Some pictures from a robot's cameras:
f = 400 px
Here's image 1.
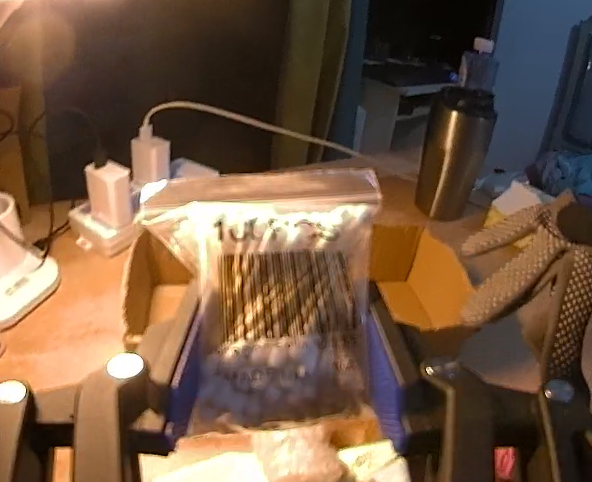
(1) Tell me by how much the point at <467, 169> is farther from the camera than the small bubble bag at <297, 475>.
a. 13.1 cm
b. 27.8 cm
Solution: b. 27.8 cm
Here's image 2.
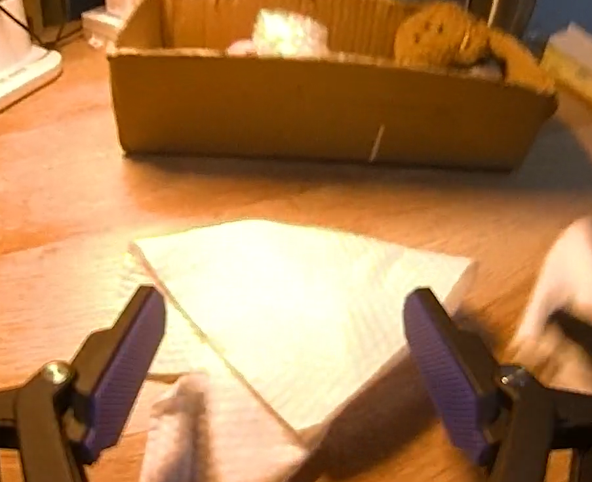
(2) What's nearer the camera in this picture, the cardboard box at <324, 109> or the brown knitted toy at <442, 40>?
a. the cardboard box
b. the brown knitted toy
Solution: a. the cardboard box
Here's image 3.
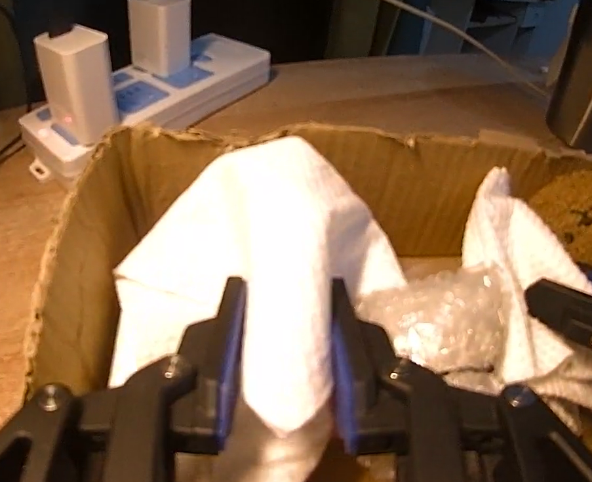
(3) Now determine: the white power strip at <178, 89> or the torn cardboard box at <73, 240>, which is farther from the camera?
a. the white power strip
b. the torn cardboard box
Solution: a. the white power strip
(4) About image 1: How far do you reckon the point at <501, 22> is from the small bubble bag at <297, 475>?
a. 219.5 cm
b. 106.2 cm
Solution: a. 219.5 cm
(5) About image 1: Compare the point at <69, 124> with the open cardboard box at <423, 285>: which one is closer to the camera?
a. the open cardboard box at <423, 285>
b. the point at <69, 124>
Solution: a. the open cardboard box at <423, 285>
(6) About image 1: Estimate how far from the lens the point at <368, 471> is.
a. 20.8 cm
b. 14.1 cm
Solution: a. 20.8 cm
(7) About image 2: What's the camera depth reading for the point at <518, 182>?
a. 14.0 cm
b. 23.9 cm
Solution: b. 23.9 cm
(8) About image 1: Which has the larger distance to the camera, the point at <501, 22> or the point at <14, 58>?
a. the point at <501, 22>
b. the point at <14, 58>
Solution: a. the point at <501, 22>
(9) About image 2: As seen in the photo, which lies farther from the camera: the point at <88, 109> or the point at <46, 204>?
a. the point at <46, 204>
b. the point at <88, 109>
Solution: b. the point at <88, 109>
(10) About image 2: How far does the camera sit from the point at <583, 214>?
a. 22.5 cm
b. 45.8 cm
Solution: a. 22.5 cm
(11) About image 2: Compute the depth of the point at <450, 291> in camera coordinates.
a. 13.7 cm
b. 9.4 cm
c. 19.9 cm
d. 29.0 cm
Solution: a. 13.7 cm
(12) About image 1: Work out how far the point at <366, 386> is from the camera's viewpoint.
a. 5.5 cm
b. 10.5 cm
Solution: b. 10.5 cm
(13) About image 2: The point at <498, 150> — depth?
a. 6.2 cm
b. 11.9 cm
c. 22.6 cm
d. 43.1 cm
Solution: c. 22.6 cm
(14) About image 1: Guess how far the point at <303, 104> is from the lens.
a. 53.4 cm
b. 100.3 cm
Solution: b. 100.3 cm
